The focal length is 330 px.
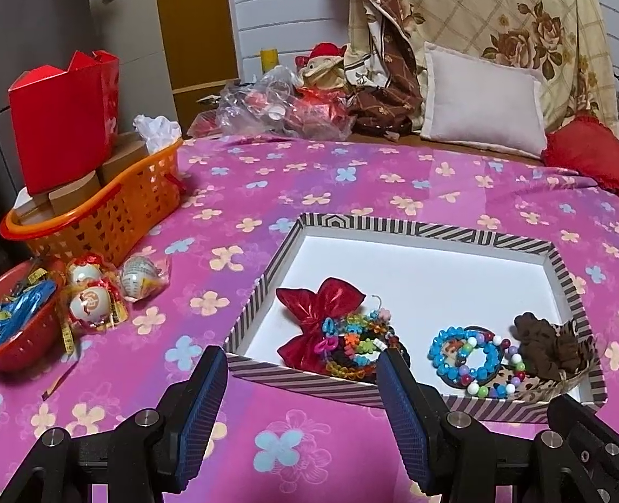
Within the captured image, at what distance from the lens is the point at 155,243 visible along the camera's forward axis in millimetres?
469

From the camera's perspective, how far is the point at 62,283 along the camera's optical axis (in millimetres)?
302

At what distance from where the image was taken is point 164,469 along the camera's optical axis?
59 mm

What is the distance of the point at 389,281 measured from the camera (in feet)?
1.18

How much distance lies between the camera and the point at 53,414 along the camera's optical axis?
0.23 m

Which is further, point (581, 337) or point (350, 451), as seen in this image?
point (581, 337)

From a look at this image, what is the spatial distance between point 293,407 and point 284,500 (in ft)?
0.26

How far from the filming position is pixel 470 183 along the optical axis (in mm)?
552

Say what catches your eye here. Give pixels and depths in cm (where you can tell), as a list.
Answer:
- bow [321, 312]: 30.3 cm
- red bowl [2, 350]
- red paper box [62, 123]: 32.1 cm
- orange basket [111, 217]: 39.9 cm

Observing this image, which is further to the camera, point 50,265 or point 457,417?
point 50,265

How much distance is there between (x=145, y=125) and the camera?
497 mm

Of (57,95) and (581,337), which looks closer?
(581,337)

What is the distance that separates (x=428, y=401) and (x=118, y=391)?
293 mm

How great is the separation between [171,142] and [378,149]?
452 mm

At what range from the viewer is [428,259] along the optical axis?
1.257 feet

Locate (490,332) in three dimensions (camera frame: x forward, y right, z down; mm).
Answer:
(266, 166, 71)

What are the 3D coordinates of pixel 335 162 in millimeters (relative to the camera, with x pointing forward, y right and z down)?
(670, 55, -184)

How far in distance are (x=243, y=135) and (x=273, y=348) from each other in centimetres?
69.3
